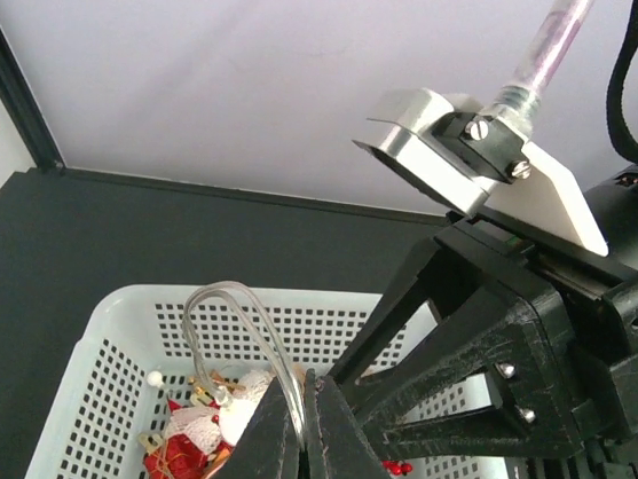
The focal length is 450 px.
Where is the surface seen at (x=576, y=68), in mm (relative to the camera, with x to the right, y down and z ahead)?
(296, -196, 523)

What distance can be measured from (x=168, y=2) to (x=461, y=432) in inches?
21.39

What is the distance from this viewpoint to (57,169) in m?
0.69

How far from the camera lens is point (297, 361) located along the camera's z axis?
0.48m

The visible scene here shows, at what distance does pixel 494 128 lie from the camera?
13.1cm

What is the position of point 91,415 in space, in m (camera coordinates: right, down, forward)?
(-0.196, 0.151, 0.374)

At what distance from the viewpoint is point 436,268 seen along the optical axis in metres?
0.18

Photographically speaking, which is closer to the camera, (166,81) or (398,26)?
(398,26)

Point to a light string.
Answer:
[235, 309]

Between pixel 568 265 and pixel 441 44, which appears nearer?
pixel 568 265

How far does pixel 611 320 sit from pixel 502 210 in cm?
6.1

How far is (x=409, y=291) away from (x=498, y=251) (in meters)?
0.04

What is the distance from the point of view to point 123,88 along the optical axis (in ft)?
2.00

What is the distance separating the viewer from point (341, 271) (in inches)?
22.95

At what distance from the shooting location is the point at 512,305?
0.446ft

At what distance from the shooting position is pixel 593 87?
53.9 centimetres

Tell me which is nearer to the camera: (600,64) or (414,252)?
(414,252)

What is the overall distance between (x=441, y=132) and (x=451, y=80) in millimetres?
469
